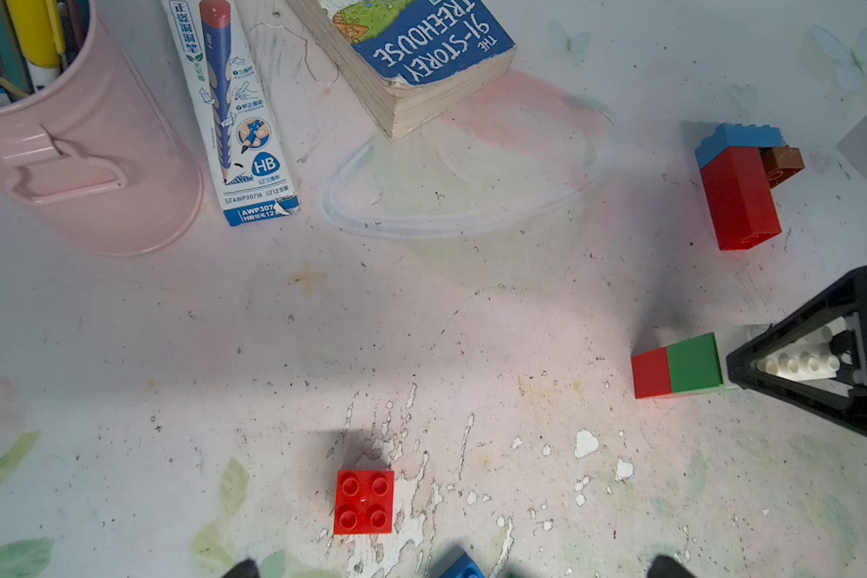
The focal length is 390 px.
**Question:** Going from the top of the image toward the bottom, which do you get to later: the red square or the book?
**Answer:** the red square

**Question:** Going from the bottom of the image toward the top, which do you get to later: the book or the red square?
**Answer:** the book

